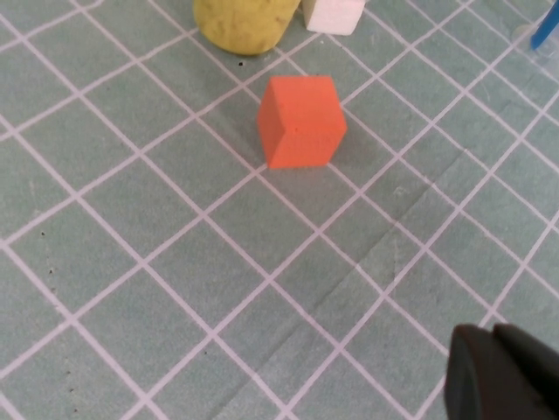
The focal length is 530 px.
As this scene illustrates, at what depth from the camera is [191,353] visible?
0.240 metres

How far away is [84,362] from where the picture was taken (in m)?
0.228

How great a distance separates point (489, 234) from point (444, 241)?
3.3 centimetres

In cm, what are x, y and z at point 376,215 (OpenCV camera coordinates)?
(5.9, -0.1, 30.1)

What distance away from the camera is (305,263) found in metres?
0.276

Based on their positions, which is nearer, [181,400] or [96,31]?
[181,400]

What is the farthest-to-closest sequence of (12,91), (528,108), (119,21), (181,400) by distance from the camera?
(528,108), (119,21), (12,91), (181,400)

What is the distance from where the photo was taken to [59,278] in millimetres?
241

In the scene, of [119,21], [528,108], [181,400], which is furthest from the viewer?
[528,108]

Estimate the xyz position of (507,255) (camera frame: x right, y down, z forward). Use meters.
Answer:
(0.137, 0.022, 0.312)

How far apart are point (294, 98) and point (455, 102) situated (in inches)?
5.57

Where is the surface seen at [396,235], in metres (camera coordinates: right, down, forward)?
(0.070, 0.011, 0.299)

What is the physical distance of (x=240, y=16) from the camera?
0.963 feet

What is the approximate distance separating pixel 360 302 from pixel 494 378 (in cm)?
18.6

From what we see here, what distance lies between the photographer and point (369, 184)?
310 millimetres

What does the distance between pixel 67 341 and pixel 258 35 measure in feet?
0.645

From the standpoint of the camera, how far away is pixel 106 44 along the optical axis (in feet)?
1.010

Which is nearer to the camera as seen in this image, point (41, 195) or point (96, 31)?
point (41, 195)

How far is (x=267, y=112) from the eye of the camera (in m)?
0.287

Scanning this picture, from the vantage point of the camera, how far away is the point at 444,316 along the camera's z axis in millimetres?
283

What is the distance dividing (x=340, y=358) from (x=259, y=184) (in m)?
0.101

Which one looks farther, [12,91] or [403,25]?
[403,25]

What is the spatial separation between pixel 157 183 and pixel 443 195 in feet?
0.555
